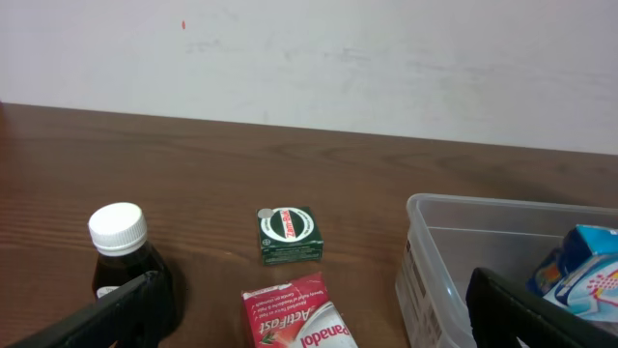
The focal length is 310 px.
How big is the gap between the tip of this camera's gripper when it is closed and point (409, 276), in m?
0.19

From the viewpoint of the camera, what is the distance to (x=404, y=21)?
1.701 feet

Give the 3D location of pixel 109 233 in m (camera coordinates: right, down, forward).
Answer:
(-0.122, 0.036, 0.189)

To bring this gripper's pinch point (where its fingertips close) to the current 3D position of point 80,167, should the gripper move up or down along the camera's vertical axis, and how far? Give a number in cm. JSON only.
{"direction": "up", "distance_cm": 4.3}

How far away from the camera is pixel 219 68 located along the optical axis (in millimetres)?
556

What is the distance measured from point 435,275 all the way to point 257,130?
1.499 ft

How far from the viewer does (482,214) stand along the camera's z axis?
282 millimetres

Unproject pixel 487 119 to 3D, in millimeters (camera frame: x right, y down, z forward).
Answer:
(344, -108, 611)

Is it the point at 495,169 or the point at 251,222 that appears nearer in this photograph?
the point at 251,222

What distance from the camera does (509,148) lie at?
63.9 centimetres

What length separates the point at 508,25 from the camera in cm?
52.2

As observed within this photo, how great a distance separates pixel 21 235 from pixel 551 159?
0.83 meters

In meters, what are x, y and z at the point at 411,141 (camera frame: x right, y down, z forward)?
(0.199, -0.065, 0.620)

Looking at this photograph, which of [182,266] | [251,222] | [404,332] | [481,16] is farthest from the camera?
[481,16]

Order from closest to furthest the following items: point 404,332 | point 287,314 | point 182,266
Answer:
point 287,314 → point 404,332 → point 182,266

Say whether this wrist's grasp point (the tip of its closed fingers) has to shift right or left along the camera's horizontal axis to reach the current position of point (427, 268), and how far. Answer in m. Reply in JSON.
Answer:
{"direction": "right", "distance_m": 0.082}

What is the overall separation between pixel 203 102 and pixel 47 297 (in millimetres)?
404

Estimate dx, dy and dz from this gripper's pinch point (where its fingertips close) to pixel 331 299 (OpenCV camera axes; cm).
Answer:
(2.0, 8.3, 19.9)

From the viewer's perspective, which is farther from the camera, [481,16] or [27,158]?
[481,16]

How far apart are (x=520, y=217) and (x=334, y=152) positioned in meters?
0.31

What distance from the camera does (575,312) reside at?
0.27 m

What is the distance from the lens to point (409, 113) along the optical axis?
1.980 ft

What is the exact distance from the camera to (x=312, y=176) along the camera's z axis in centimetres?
47.5

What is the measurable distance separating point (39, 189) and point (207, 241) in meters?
0.24

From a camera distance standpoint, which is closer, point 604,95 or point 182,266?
point 182,266

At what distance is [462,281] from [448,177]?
0.23 meters

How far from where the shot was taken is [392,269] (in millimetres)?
333
